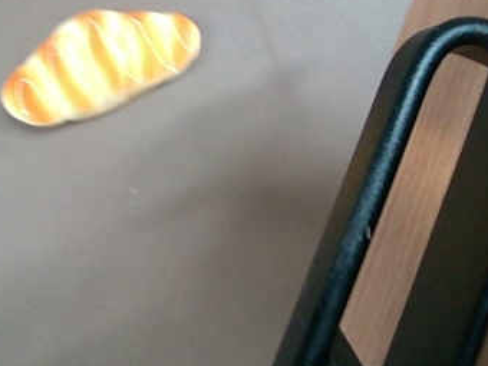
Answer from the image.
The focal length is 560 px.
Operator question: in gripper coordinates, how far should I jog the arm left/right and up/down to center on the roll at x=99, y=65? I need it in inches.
Left 1.5 inches; up 2.3 inches
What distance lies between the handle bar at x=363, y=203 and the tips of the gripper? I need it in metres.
About 0.075 metres
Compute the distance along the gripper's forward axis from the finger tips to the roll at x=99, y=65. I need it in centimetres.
About 20.7 centimetres
